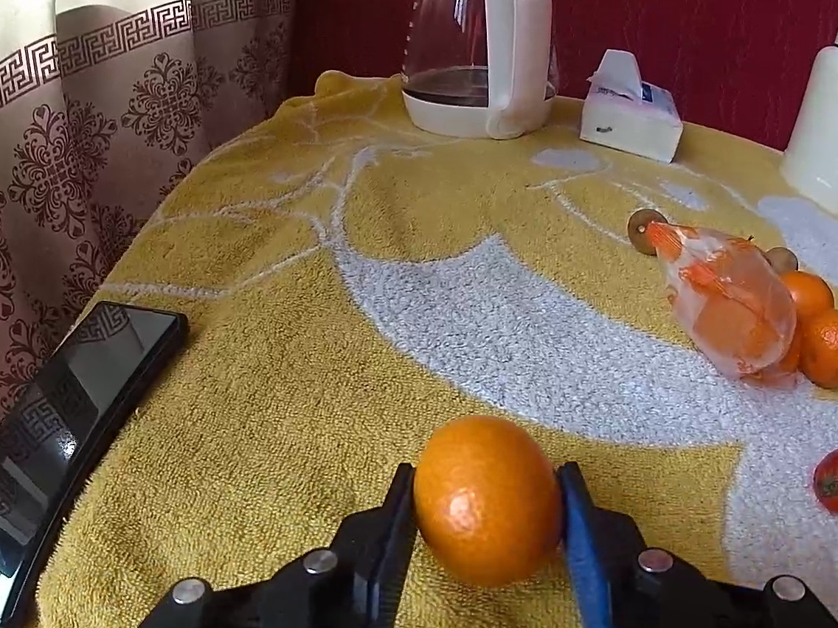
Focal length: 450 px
The lone orange at pixel (489, 500) and the tissue box at pixel (629, 120) sit about 376mm from each other.
The physical width of the lone orange at pixel (489, 500) comes out to 34mm.
The distance from the camera to the lone orange at pixel (489, 500) comes out to 95mm.
The picture puts the tissue box at pixel (629, 120) at a depth of 352mm.
